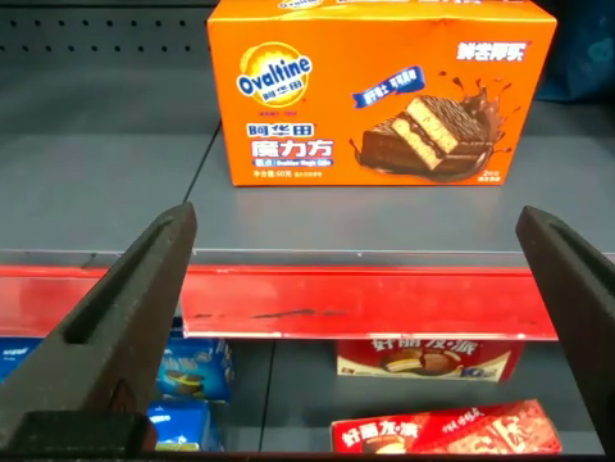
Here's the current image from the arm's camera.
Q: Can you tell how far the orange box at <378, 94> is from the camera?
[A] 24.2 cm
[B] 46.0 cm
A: A
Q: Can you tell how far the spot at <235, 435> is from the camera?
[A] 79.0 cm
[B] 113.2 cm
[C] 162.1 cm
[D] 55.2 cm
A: D
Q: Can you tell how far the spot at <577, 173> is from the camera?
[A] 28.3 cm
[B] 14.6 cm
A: A
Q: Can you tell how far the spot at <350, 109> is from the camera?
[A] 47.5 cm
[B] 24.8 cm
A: B
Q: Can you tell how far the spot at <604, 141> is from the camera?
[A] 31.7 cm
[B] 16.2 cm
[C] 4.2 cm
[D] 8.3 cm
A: A
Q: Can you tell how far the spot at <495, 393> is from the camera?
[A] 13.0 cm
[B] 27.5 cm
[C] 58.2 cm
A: C
